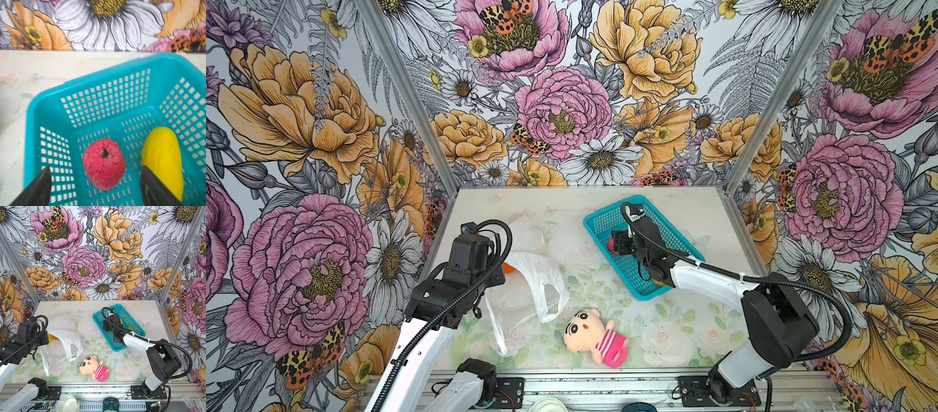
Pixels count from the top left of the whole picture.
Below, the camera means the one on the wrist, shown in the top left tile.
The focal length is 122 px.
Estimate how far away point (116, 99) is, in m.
0.238
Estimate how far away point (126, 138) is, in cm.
24.3
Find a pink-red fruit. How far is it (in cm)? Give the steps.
Pixel: (104, 163)
Edge pixels: (87, 174), (122, 154)
Apparent size = sqrt((122 - 87)^2 + (174 - 154)^2) = 40 px
True size ≈ 5.7 cm
Distance = focal length * true size / apparent size = 122 * 5.7 / 40 = 17.4 cm
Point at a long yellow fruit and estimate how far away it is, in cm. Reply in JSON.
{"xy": [162, 157], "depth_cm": 17.1}
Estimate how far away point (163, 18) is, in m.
0.323
